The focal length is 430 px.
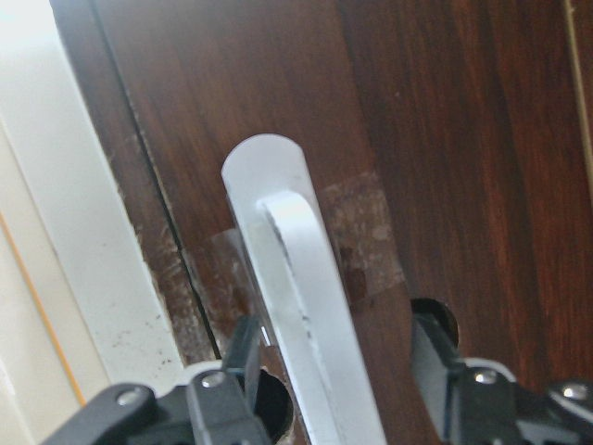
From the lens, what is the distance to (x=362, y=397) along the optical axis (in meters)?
0.14

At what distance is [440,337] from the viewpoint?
129 millimetres

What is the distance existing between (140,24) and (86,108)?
33mm

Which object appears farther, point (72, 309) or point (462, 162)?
point (462, 162)

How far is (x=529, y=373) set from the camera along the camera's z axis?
0.20m

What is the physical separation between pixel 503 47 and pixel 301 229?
119 mm

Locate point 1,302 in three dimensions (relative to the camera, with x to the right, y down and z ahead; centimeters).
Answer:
(-10.5, 2.8, 14.9)

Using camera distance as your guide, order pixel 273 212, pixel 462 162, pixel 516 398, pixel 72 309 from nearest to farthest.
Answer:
pixel 516 398, pixel 273 212, pixel 72 309, pixel 462 162

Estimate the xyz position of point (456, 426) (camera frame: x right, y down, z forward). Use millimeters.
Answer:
(31, 42, 88)

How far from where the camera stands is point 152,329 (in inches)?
6.40

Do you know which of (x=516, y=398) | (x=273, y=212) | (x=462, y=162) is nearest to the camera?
(x=516, y=398)

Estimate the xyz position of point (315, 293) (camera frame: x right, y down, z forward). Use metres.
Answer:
(0.003, 0.021, 0.127)

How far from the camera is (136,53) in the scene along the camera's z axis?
0.464 feet

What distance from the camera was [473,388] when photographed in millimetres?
100

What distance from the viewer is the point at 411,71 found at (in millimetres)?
167

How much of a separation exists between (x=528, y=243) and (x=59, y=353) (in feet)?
0.64

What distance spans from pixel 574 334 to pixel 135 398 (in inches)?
7.74

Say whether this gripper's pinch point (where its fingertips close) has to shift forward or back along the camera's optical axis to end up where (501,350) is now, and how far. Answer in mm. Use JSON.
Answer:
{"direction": "forward", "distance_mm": 37}

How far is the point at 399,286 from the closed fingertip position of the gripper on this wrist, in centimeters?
3.4

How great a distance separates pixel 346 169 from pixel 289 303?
0.176ft

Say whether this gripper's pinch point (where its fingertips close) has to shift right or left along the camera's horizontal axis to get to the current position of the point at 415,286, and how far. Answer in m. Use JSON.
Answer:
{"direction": "right", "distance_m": 0.035}

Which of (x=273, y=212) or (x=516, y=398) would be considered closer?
(x=516, y=398)

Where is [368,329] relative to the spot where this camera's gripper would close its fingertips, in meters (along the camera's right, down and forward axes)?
(0.014, 0.005, 0.015)

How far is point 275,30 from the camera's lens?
150 mm

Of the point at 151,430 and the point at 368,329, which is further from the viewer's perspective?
the point at 368,329

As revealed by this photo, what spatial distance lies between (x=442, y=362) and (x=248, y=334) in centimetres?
5.8

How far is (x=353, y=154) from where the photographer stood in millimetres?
163
